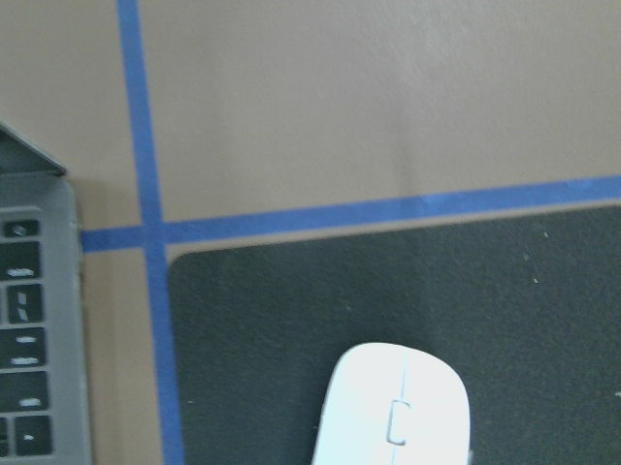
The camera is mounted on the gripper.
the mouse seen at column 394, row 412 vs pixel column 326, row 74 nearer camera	The mouse seen at column 394, row 412.
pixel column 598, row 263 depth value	194 mm.
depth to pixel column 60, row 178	198 mm.
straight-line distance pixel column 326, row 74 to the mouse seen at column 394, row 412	147 mm.
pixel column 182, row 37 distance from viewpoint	207 mm.
